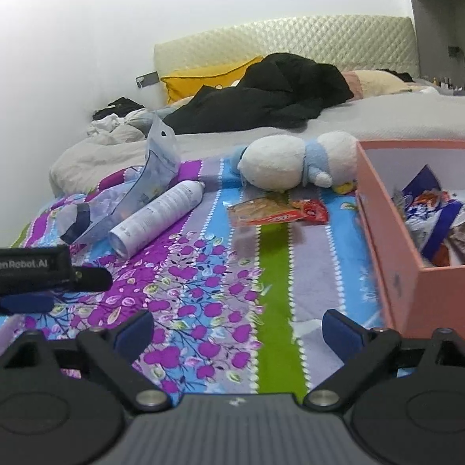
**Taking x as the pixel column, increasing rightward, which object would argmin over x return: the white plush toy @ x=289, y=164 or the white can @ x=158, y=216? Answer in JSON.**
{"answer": "the white can"}

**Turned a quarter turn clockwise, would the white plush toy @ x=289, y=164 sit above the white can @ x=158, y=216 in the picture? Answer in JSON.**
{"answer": "no"}

